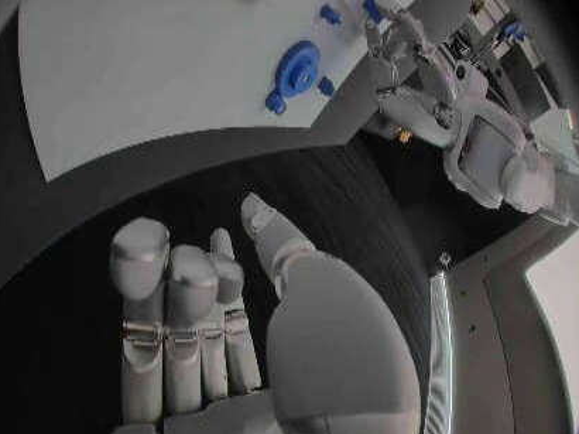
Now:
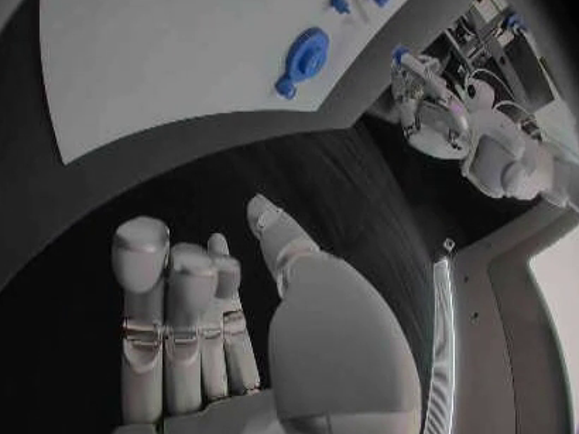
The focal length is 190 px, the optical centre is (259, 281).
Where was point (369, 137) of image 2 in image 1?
[365, 153]
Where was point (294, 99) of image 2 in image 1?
[284, 115]
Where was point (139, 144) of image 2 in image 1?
[128, 159]
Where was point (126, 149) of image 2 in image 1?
[115, 163]
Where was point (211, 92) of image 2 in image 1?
[199, 108]
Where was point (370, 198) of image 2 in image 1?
[366, 213]
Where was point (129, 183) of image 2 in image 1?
[119, 196]
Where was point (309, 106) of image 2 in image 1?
[302, 122]
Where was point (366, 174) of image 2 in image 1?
[362, 189]
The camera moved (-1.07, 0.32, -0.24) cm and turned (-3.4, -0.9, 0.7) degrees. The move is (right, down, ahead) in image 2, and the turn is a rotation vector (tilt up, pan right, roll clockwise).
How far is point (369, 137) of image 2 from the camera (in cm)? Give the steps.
Same point in image 1: (365, 153)
Lens distortion: too large to triangulate
Depth: about 175.9 cm
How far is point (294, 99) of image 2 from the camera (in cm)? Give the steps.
Same point in image 1: (284, 115)
Lens distortion: too large to triangulate
Depth: about 23.8 cm
